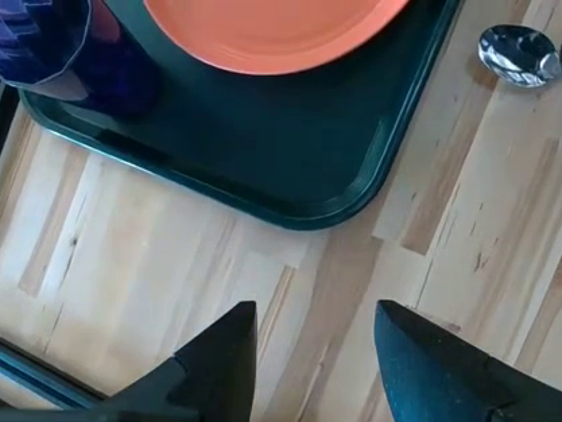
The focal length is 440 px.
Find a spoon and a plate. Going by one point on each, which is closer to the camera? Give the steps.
Spoon: pixel (516, 49), depth ≈ 30.9 cm
Plate: pixel (262, 38), depth ≈ 36.2 cm
Compare the depths: 30.9 < 36.2
Closer: spoon
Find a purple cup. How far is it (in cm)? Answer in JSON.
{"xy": [58, 47], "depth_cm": 28.9}
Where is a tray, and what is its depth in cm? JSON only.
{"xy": [276, 143], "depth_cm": 36.4}
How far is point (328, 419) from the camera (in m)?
0.350
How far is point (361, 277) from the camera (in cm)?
34.8
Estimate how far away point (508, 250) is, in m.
0.324
